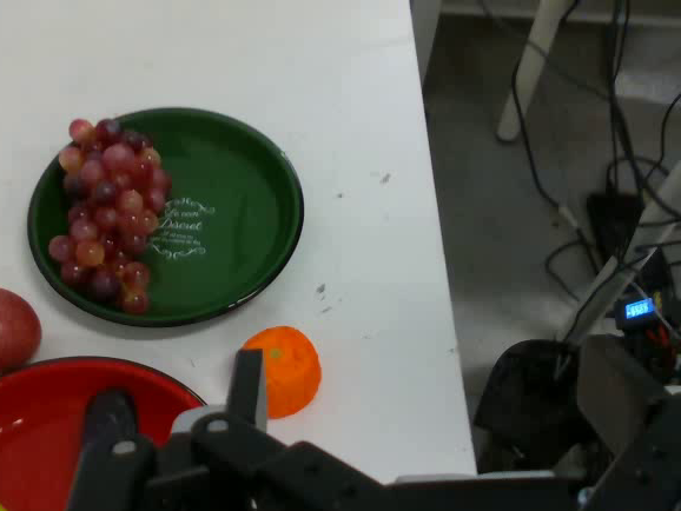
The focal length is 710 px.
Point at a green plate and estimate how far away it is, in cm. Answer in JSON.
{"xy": [224, 240], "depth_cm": 61.1}
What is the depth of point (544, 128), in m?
1.397
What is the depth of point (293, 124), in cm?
69.5
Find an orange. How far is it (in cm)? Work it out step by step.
Position in the image: (292, 362)
Edges: (272, 327), (301, 408)
Size in the image = sqrt((301 - 272)^2 + (408 - 327)^2) = 86 px
True size: about 6.2 cm
Depth = focal length * true size / size in the image = 710 * 6.2 / 86 = 51.2 cm
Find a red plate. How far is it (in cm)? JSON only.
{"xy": [4, 444], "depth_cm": 50.0}
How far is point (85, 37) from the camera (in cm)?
75.2
